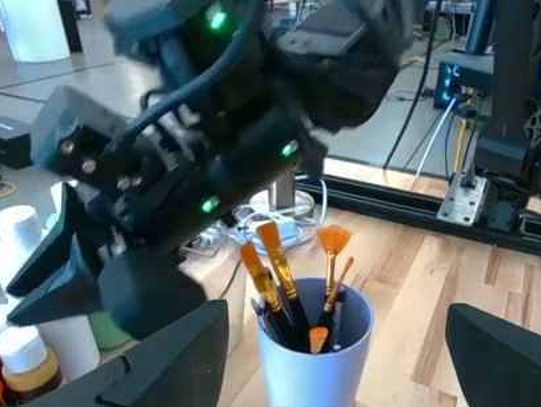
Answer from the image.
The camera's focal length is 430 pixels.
- the white cup at column 316, row 360 relative to gripper: Left: 0.1 cm, down: 9.5 cm, forward: 11.8 cm
